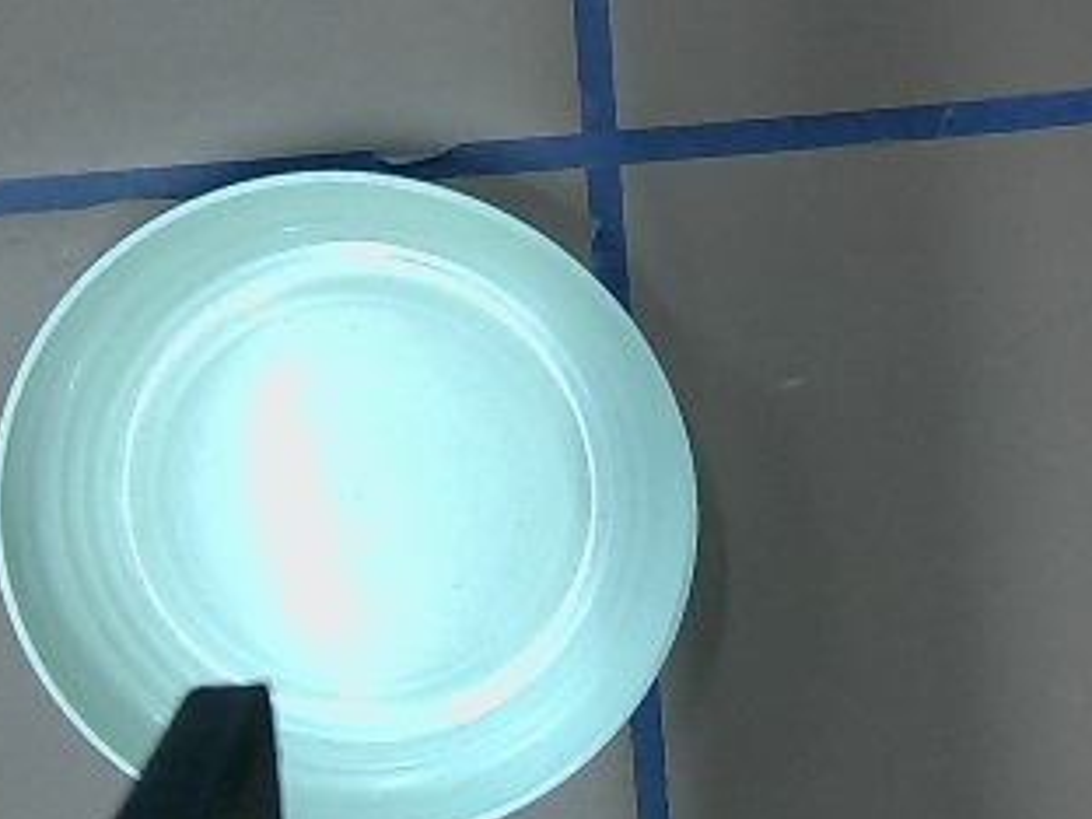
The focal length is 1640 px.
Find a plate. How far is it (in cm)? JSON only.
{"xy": [344, 446], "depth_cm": 47.8}
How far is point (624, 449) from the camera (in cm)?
47.2
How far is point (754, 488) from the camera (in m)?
0.490
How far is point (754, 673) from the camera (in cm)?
50.2
